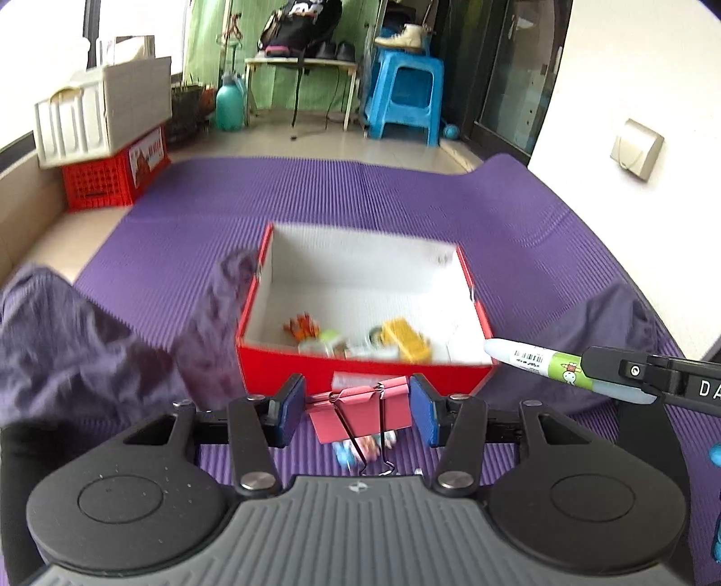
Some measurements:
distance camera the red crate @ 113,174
About 0.658 metres from the camera.

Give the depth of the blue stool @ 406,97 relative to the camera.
The depth is 1.367 metres.

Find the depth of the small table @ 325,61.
The depth is 1.177 metres.

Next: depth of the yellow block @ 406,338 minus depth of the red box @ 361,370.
By about 0.083 metres.

